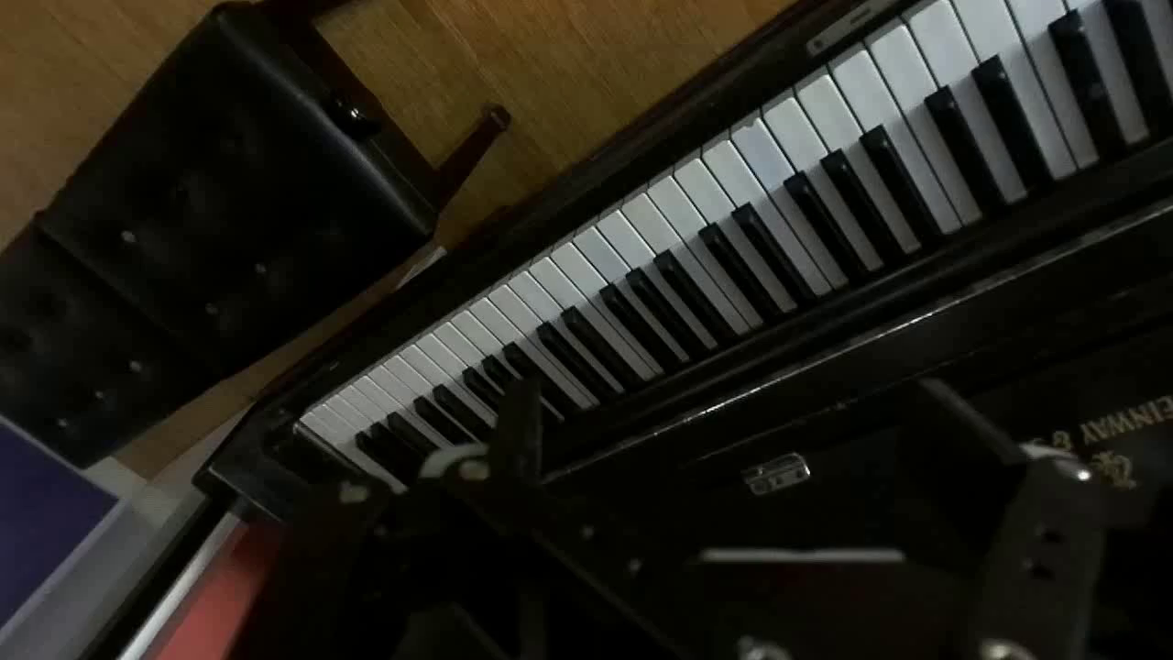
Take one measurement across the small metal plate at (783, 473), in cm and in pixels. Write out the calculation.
True span: about 5.1 cm
Edges: (748, 485), (806, 463)
Span in pixels = sqrt((806 - 748)^2 + (485 - 463)^2) = 62 px
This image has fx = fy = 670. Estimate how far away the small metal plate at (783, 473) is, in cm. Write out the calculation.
Distance from the camera = focal length * true span / span in pixels = 670 * 5.1 / 62 = 55.1 cm
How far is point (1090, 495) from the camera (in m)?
0.110
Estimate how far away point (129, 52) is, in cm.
123.0
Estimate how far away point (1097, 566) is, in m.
0.086
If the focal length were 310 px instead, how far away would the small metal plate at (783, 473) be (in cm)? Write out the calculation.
Distance from the camera = focal length * true span / span in pixels = 310 * 5.1 / 62 = 25.5 cm
